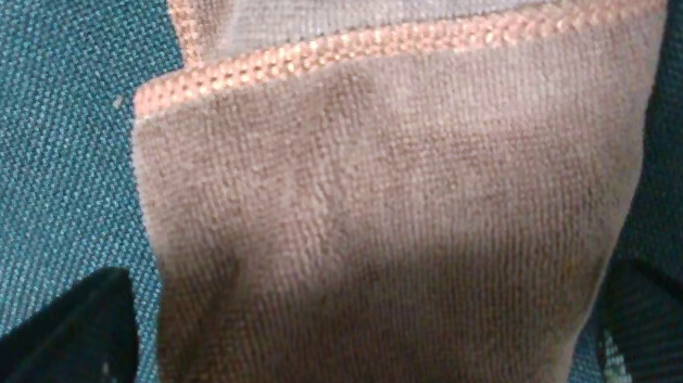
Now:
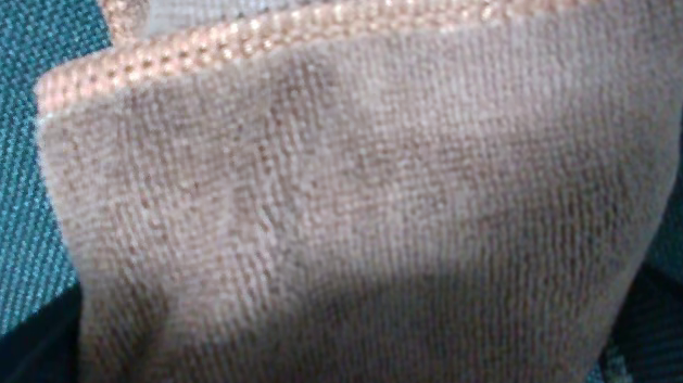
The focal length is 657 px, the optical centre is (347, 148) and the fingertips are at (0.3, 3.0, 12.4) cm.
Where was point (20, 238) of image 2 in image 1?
[90, 232]
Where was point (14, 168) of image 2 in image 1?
[91, 171]
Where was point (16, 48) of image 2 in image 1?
[102, 69]
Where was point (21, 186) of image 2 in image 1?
[95, 186]
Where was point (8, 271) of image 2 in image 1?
[77, 262]
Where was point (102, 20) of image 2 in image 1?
[175, 47]
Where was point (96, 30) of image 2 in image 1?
[169, 56]
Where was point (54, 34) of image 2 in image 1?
[134, 58]
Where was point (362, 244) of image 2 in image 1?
[391, 217]
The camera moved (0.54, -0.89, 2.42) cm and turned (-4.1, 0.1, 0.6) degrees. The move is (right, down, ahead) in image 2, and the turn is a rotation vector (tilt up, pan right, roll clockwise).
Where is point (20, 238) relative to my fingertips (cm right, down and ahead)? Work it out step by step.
Match in image 1: (90, 232)
Lens distortion: small
Corrected for the turn = (90, 232) rotated by (4.1, -0.1, -0.6) degrees = (91, 187)
Shift in x = 91 - 20 = 71 px
Pixels from centre = 91 - 347 = -256 px
Depth = (focal length × move right - pixels from centre × move ahead) / shift = (657 × 0.54 - (-256) × 2.42) / 71 = (354.78 - (-619.52)) / 71 = 974.3 / 71 = 13.7 cm
Right of the camera = (x - centre x) × depth / focal length = (20 - 347) × 13.7 / 657 = -6.8 cm
Down from the camera = (y - centre y) × depth / focal length = (238 - 148) × 13.7 / 657 = 1.9 cm
From the fingertips = (right, down, depth) - fingertips = (-6.8, 1.9, 13.7) - (0.3, 3.0, 12.4) = (-7.1, -1.1, 1.3) cm
Between the fingers? no
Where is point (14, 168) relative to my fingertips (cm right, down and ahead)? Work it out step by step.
Match in image 1: (91, 171)
Lens distortion: small
Corrected for the turn = (91, 171) rotated by (4.1, -0.1, -0.6) degrees = (90, 127)
Shift in x = 90 - 14 = 76 px
Pixels from centre = 90 - 347 = -257 px
Depth = (focal length × move right - pixels from centre × move ahead) / shift = (657 × 0.54 - (-257) × 2.42) / 76 = (354.78 - (-621.94)) / 76 = 976.72 / 76 = 12.9 cm
Right of the camera = (x - centre x) × depth / focal length = (14 - 347) × 12.9 / 657 = -6.5 cm
Down from the camera = (y - centre y) × depth / focal length = (168 - 148) × 12.9 / 657 = 0.4 cm
From the fingertips = (right, down, depth) - fingertips = (-6.5, 0.4, 12.9) - (0.3, 3.0, 12.4) = (-6.8, -2.6, 0.5) cm
Between the fingers? no
